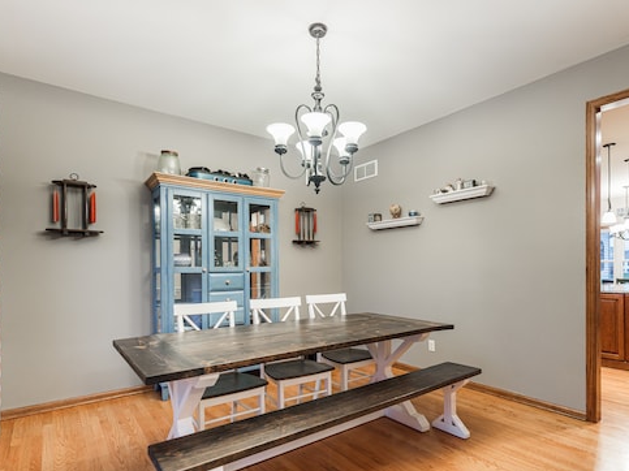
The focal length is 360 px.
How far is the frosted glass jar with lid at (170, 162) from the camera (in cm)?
310.0
